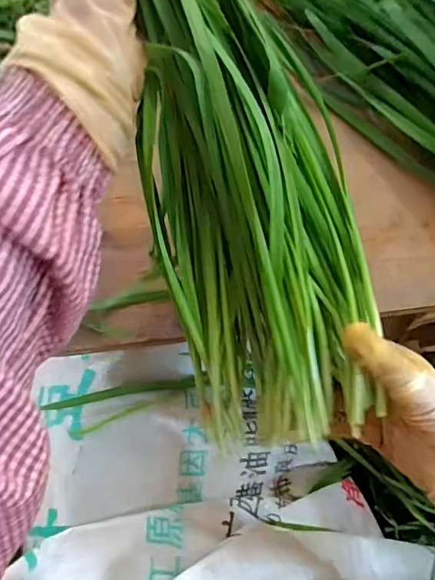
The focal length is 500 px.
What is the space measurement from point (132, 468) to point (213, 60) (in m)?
0.305

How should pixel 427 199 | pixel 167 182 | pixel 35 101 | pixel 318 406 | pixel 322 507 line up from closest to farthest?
pixel 35 101 < pixel 318 406 < pixel 167 182 < pixel 427 199 < pixel 322 507

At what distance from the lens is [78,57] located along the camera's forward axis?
0.241 metres

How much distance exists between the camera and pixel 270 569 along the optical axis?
1.116 ft

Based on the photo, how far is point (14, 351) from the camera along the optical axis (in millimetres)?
235

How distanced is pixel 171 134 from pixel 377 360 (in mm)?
167

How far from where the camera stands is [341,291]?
274 mm

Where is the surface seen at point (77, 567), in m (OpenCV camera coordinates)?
(-0.098, 0.195, 0.356)

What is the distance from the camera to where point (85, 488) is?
0.390 metres

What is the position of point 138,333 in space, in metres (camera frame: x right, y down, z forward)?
(-0.055, 0.030, 0.357)

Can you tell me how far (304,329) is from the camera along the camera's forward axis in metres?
0.262

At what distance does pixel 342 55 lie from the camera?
421 millimetres

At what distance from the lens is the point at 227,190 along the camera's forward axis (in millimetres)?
273

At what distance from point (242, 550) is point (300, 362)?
17.7 centimetres

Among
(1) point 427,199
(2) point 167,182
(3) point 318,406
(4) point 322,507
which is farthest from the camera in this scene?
(4) point 322,507

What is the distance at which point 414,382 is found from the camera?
0.259 m

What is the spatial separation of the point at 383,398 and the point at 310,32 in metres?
0.336

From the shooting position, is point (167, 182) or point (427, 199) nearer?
point (167, 182)

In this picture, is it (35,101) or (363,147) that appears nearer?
(35,101)

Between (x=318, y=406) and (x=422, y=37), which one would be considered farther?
(x=422, y=37)

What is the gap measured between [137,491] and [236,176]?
267mm

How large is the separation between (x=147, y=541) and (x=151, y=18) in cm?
34.2

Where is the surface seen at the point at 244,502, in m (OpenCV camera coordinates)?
(0.023, 0.180, 0.422)
